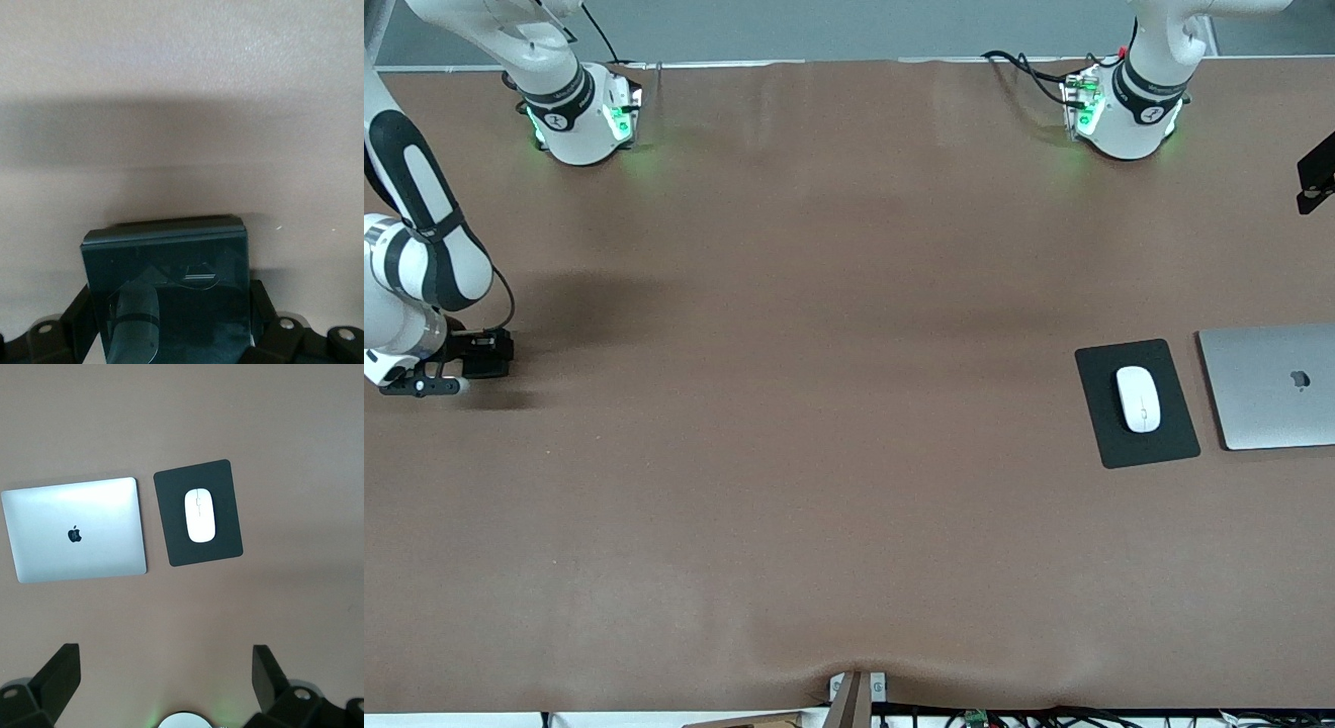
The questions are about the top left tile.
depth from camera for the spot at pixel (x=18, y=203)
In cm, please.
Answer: 13.8 centimetres.
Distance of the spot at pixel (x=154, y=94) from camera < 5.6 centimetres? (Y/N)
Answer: N.
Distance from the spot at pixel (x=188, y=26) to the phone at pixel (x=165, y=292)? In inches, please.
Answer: 4.4 inches.
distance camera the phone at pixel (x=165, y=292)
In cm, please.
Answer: 13.0 centimetres.
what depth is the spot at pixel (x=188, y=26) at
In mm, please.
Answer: 112 millimetres.
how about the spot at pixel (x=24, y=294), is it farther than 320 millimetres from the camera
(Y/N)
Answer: N.
